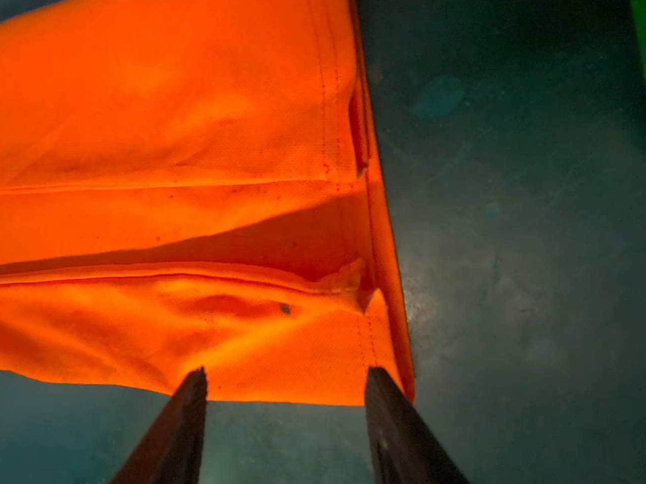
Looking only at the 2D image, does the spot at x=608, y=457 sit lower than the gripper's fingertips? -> Yes.
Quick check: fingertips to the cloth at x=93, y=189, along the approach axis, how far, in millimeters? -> Something like 135 mm.
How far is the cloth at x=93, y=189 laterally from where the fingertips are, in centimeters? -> 11.7 cm to the left to line up with the cloth at x=93, y=189.
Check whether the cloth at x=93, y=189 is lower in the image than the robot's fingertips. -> No.
